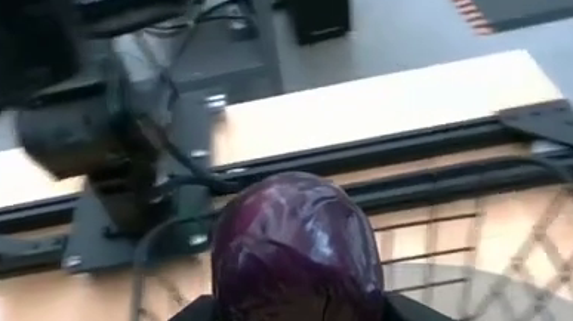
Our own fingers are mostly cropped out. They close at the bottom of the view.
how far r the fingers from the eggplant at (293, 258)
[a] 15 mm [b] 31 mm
b
